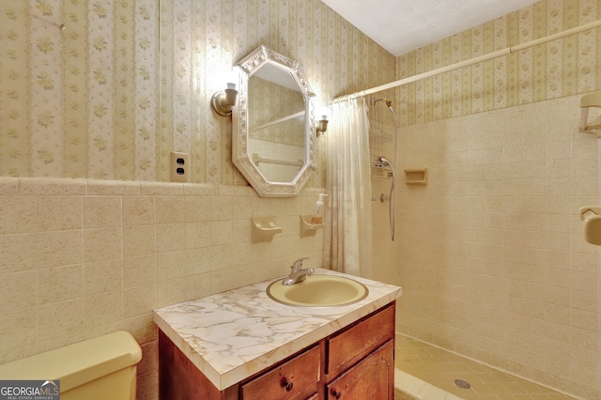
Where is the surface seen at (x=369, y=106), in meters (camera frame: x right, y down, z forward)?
(0.55, -0.74, 2.14)

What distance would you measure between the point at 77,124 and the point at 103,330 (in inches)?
29.0

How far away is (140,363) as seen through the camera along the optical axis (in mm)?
1046

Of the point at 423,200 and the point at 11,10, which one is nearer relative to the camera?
the point at 11,10

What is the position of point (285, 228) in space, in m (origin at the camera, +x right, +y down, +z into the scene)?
(-0.09, 0.17, 1.56)

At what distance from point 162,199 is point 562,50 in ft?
8.29

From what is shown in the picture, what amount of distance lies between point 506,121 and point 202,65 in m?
2.05

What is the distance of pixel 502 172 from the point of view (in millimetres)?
1948

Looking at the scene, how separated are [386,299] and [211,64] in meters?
1.36

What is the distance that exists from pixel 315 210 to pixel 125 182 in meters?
1.06

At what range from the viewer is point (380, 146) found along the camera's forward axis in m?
2.33

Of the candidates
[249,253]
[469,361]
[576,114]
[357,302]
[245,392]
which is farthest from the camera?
[469,361]

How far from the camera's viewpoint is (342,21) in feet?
6.49

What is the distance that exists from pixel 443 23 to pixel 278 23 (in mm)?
1331

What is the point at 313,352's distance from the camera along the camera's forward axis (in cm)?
93

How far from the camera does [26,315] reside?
0.84 meters

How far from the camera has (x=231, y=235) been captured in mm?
1318

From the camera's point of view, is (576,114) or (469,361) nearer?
(576,114)

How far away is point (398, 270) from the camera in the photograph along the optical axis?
8.18 ft

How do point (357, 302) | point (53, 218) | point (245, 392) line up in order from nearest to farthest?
point (245, 392)
point (53, 218)
point (357, 302)

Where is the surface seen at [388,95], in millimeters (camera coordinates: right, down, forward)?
(789, -941, 2420)

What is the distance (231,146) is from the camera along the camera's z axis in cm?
133

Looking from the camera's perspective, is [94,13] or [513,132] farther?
[513,132]
